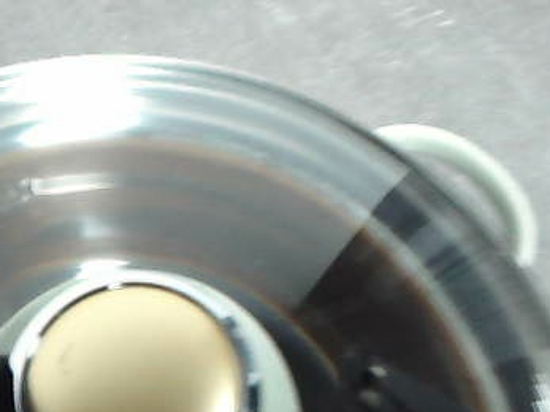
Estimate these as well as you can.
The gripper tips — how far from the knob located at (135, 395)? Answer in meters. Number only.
0.010
